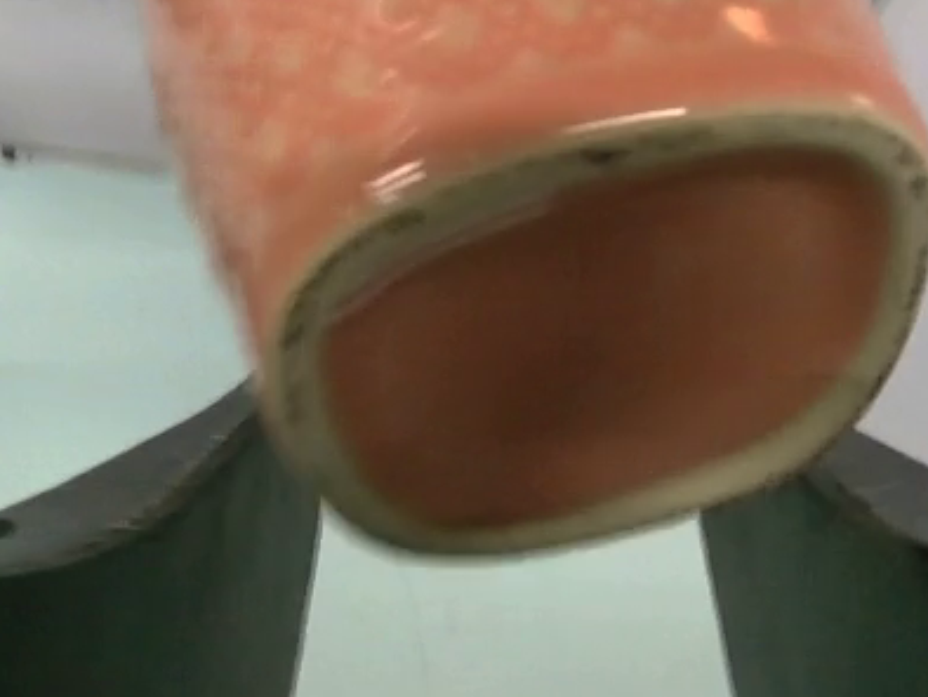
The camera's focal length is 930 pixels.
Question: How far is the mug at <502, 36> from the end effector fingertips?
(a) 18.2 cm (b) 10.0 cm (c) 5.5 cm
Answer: b

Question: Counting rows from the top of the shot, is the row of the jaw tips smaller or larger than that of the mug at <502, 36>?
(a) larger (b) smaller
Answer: a

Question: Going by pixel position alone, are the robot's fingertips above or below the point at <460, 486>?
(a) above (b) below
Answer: a

